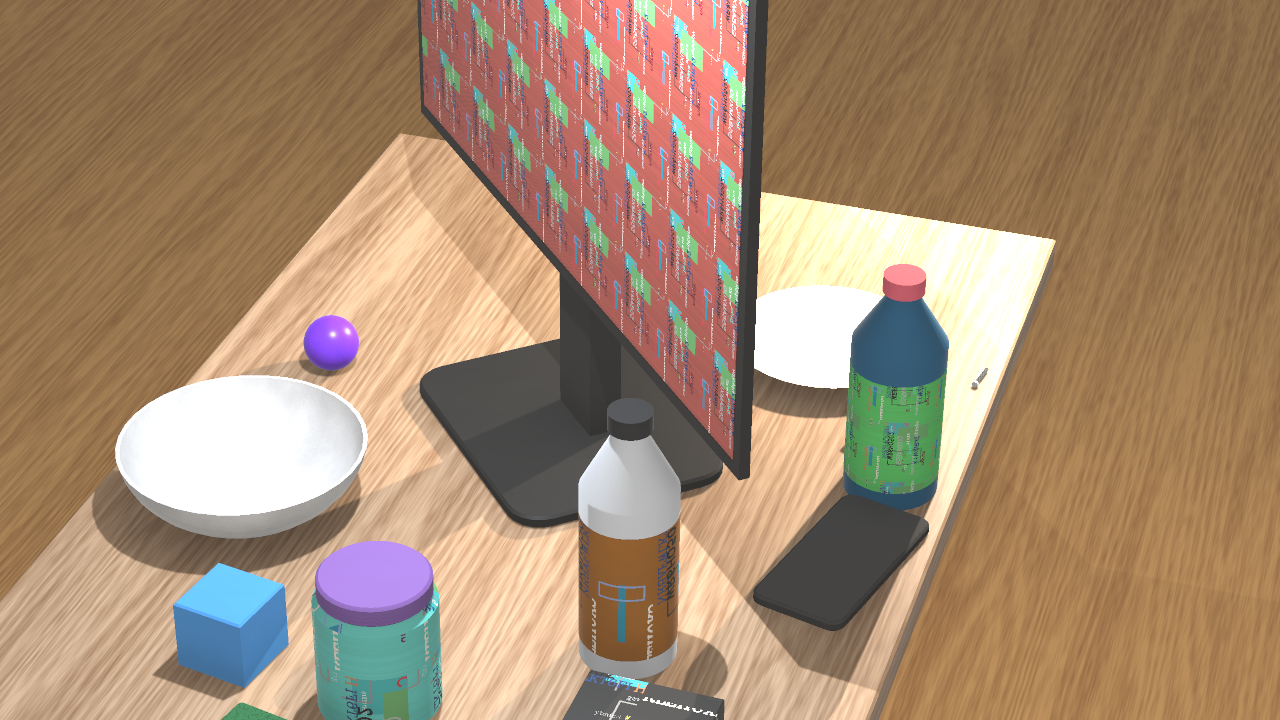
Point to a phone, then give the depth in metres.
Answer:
(841, 562), 1.925 metres

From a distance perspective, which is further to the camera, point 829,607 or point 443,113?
point 443,113

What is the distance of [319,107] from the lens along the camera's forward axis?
179.59 inches

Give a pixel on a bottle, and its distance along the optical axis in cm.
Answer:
(896, 396), 194.0 cm

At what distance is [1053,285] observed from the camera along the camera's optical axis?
13.453ft

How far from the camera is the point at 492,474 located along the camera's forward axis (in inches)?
79.05

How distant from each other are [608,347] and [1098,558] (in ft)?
5.40

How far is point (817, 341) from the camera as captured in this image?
217.9 centimetres

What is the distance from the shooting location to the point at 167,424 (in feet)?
6.62

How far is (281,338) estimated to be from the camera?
218.1 centimetres

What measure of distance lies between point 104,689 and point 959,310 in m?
0.78

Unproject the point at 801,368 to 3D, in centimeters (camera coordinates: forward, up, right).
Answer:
(214.5, -0.7, 12.6)

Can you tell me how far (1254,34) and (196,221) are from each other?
1.89 meters

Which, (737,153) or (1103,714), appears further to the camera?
(1103,714)

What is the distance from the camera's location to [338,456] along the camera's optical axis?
2006mm

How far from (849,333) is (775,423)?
13.9 cm

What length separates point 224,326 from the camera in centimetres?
397.6

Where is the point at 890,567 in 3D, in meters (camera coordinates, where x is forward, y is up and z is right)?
(1.922, -0.144, 0.174)

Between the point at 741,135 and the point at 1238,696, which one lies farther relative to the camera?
the point at 1238,696
